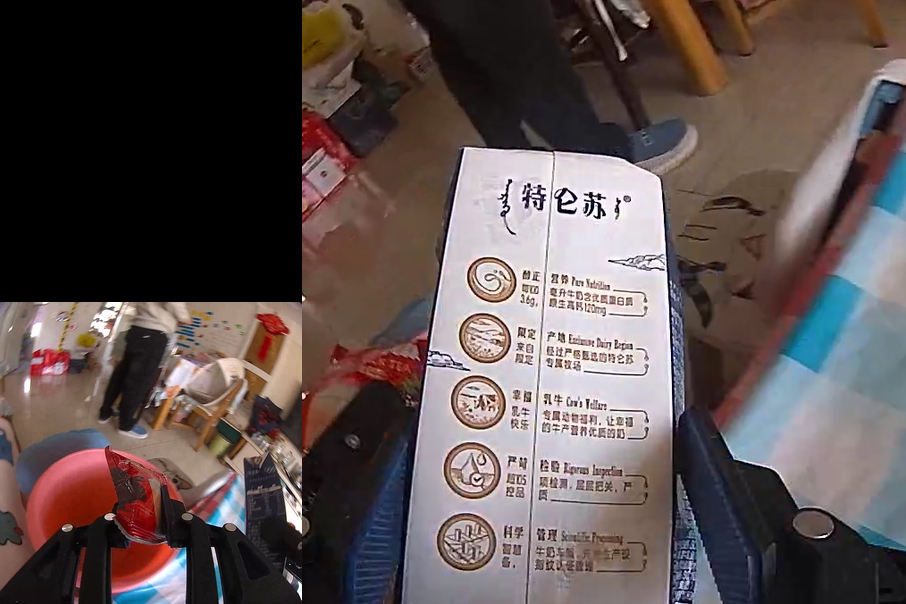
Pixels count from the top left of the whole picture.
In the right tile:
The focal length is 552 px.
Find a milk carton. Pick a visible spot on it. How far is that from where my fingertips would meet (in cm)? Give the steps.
Where the fingertips would meet: pixel (564, 432), depth ≈ 12.9 cm
Milk carton: pixel (548, 404), depth ≈ 10.9 cm
Forward = object depth - fingertip depth = 10.9 - 12.9 = -2.0 cm
Right of the fingertips ≈ -0.3 cm
Down from the fingertips ≈ -1.1 cm
Total distance = √(forward² + right² + down²) = √((-2.0)² + (-0.3)² + (-1.1)²) = 2.3 cm
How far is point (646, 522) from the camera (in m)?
0.10
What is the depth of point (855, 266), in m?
0.28
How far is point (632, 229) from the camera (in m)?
0.13
